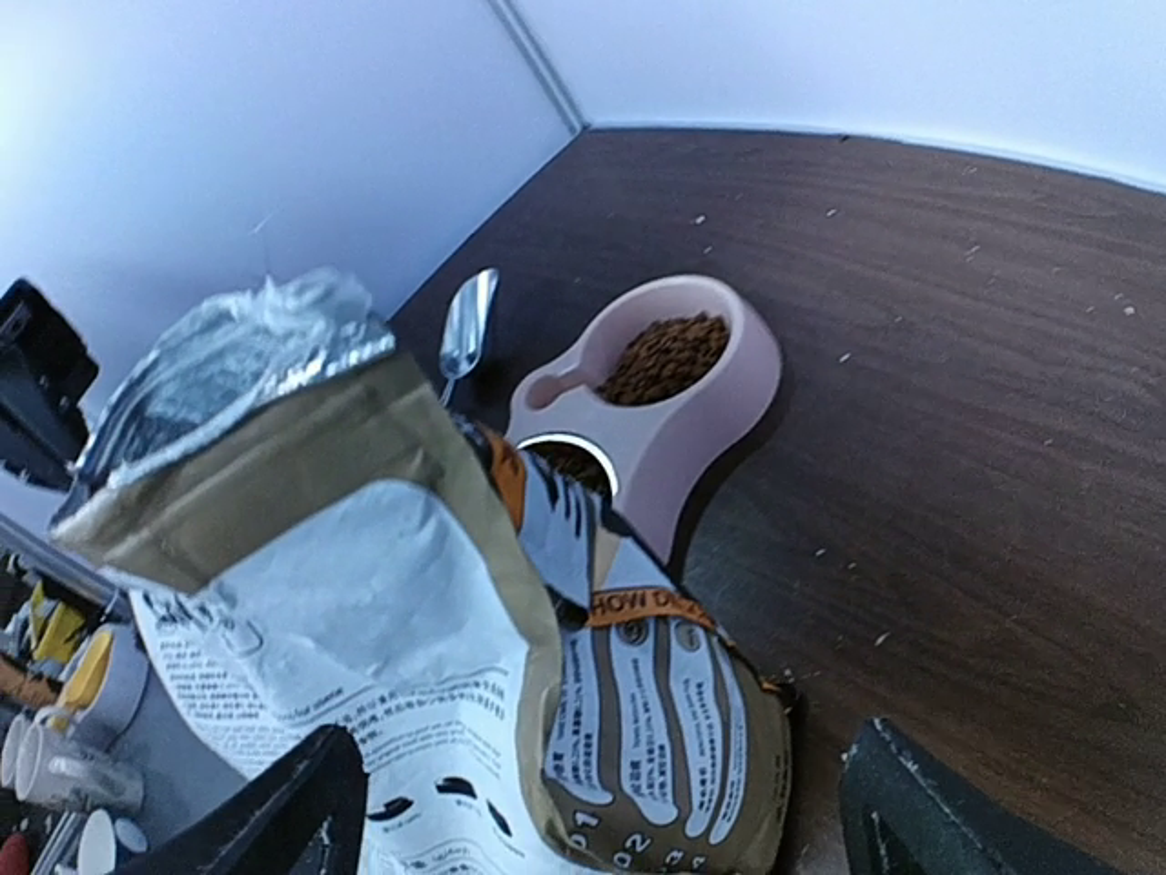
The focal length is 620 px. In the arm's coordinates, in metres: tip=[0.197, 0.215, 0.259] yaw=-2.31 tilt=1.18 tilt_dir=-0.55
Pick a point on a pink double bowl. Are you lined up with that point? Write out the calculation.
Pink double bowl: at (653, 451)
Spot straight below the gripper: (810, 828)
Gap right in the picture ~ -0.054 m
Gap up in the picture ~ 0.236 m
Picture right, in the arm's axes = (cos(yaw), sin(yaw)) = (cos(-2.31), sin(-2.31)) = (-0.674, -0.739)
Picture up, in the arm's axes = (-sin(yaw), cos(yaw)) = (0.739, -0.674)
Move = gap right * picture right + gap up * picture up = -0.054 * (-0.674, -0.739) + 0.236 * (0.739, -0.674) = (0.211, -0.119) m
New position = tip + move = (0.197, 0.215) + (0.211, -0.119) = (0.408, 0.096) m
Distance to move = sqrt(0.211**2 + (-0.119)**2) = 0.242 m
Lined up (within 0.02 m)? 0.242 >= 0.02, so no
